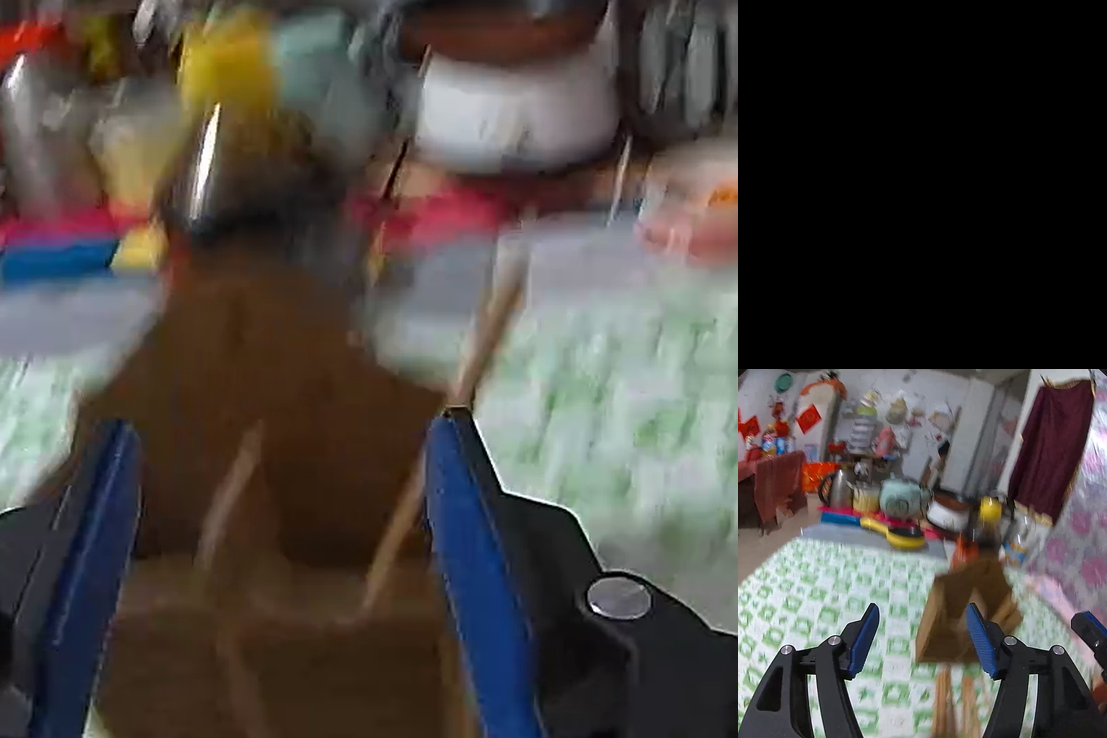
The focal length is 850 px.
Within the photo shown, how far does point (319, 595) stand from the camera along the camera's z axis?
0.247 m

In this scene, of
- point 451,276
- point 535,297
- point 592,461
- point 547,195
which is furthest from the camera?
point 547,195

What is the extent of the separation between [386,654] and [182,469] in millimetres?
101

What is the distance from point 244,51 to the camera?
0.273 m

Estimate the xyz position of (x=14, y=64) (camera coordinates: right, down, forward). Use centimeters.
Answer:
(-46.7, -39.4, 99.9)

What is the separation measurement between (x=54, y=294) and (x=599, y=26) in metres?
0.651

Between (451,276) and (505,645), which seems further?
(451,276)

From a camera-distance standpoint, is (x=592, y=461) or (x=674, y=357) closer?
(x=592, y=461)

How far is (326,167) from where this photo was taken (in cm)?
28.7

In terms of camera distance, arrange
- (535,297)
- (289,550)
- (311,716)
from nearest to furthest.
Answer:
1. (311,716)
2. (289,550)
3. (535,297)

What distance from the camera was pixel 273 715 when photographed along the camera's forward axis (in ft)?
0.911

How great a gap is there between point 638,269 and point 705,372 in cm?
16.6

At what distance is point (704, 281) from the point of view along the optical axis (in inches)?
24.12

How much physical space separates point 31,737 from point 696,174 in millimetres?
686

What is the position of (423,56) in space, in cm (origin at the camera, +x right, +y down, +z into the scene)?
(6.0, -32.5, 84.6)

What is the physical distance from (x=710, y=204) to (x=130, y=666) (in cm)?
53.5

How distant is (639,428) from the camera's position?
47.9 cm

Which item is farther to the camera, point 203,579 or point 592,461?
point 592,461

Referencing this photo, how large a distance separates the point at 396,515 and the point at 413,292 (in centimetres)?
45.9

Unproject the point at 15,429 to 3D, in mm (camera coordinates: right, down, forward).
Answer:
(-258, 51, 591)

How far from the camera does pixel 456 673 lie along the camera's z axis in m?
0.255

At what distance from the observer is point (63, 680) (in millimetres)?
81

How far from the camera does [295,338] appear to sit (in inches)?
10.79
